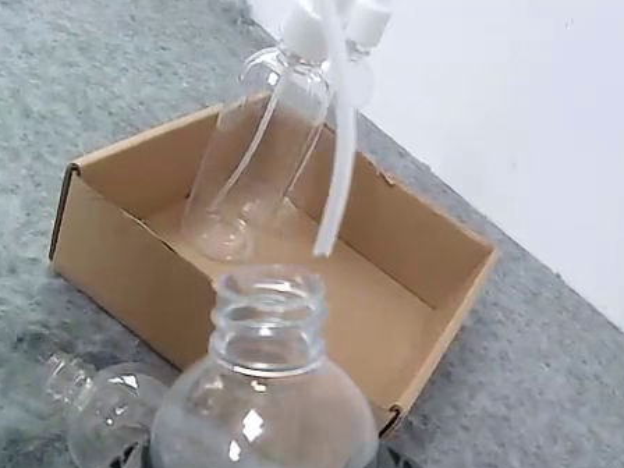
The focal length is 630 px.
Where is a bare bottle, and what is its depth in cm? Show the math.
Location: (103, 407)
Endpoints: (66, 417), (159, 381)
Size in pixels = √((159 − 66)² + (417 − 381)²) = 100 px
Actual size ≈ 3.4 cm
Depth = focal length × actual size ÷ size in pixels = 630 × 3.4 ÷ 100 = 21.4 cm
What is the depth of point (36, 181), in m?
0.28
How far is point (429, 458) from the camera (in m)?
0.25
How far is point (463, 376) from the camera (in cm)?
28.9
